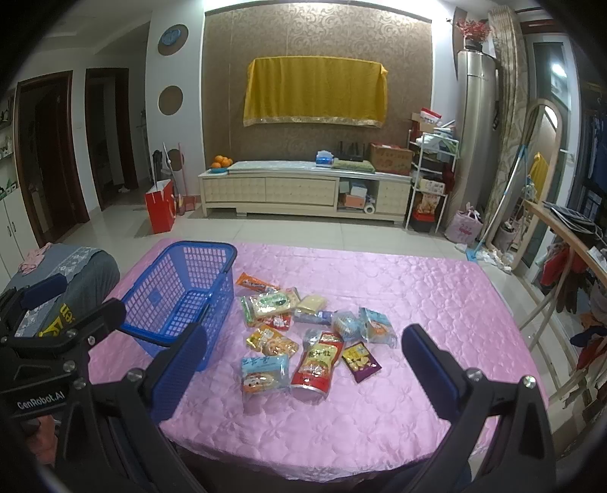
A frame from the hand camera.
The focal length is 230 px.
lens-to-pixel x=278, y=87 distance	1.46 meters
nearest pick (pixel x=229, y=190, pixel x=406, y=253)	Pixel x=406, y=253
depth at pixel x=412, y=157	1.53 meters
